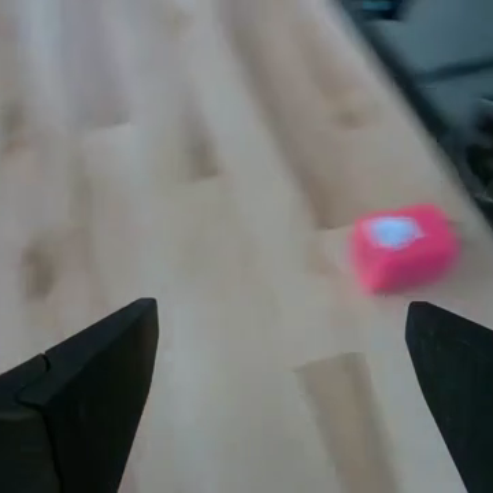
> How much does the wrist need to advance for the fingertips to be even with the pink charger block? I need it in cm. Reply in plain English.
10.3 cm in the pointing direction.
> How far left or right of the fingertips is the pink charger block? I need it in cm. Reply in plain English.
Approximately 6.7 cm right.
